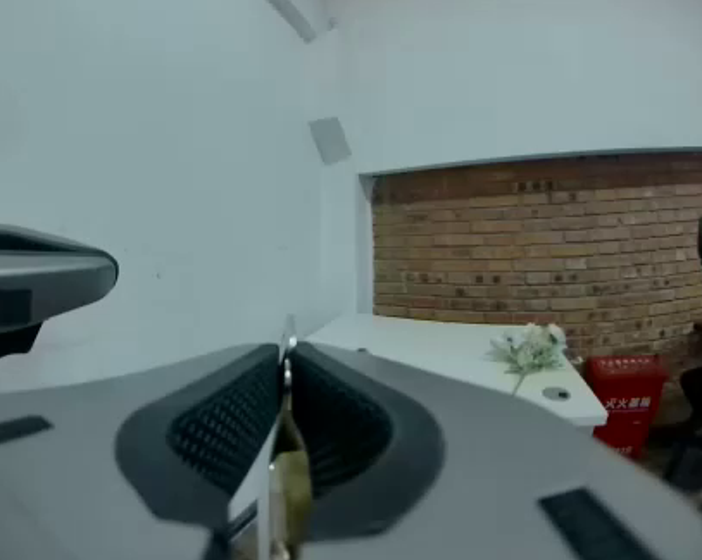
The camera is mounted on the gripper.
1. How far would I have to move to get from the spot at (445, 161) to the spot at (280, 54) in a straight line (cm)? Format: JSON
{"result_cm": 86.0}
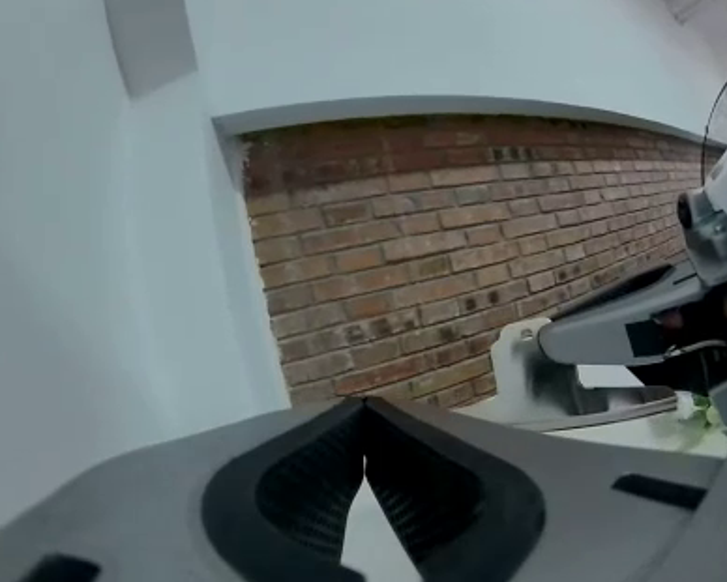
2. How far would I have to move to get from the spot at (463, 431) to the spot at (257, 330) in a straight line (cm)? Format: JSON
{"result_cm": 56.2}
